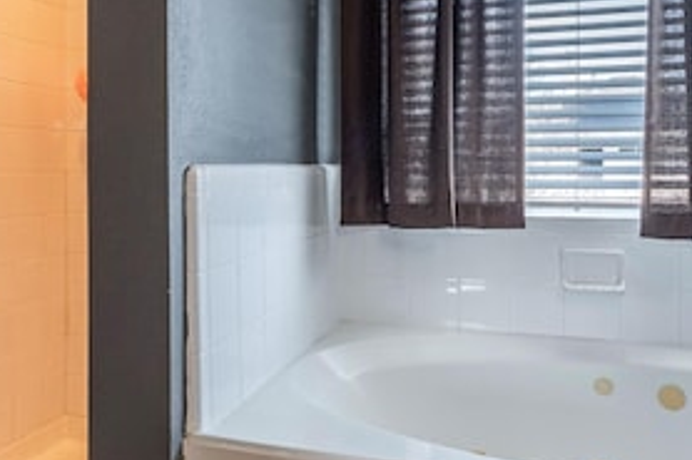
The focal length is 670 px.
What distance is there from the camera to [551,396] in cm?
189

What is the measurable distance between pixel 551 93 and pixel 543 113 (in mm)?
60

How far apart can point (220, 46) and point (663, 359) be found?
4.55 feet

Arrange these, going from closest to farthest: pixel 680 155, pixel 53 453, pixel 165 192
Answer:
pixel 165 192 → pixel 680 155 → pixel 53 453

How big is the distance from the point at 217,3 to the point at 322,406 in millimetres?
901

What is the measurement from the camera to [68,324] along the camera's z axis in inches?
98.4

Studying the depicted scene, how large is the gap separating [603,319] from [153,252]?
1.35m

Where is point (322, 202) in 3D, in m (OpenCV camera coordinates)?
(-0.08, -0.09, 2.01)

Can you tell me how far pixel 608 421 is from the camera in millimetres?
1860

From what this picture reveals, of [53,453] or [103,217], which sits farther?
[53,453]

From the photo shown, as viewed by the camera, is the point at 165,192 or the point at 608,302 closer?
the point at 165,192

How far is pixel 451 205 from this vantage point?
192cm

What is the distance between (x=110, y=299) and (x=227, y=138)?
42 centimetres

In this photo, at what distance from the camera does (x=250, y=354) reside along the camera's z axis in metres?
1.49

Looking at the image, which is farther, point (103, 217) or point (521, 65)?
point (521, 65)

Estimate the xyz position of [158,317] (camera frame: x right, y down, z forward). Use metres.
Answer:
(-0.34, 0.15, 1.20)

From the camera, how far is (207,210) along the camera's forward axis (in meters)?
1.28

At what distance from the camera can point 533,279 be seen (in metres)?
2.03

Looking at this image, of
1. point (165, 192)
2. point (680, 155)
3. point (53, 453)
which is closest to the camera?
point (165, 192)

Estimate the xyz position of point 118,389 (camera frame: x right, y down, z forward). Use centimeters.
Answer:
(-43, 29, 124)

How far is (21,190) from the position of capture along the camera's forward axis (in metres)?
2.28

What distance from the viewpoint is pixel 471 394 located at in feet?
6.26

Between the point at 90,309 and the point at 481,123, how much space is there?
3.81 ft
